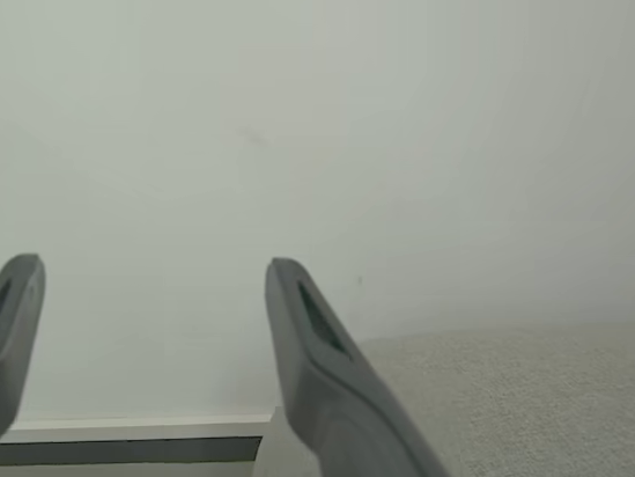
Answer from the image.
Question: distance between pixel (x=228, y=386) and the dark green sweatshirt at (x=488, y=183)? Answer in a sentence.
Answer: No dark green sweatshirt in view, so I can't say.

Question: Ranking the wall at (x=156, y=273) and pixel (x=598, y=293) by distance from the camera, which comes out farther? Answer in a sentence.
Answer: Ranking the wall at (x=156, y=273) and pixel (x=598, y=293) by depth, the farther comes out as pixel (x=598, y=293).

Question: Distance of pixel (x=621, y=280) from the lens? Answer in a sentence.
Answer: The image puts pixel (x=621, y=280) at a depth of 0.767 m.

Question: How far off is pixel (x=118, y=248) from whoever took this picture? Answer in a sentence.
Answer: The camera sees pixel (x=118, y=248) at a depth of 0.604 m.

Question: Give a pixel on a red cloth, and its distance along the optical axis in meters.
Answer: The camera can't see the red cloth from here.

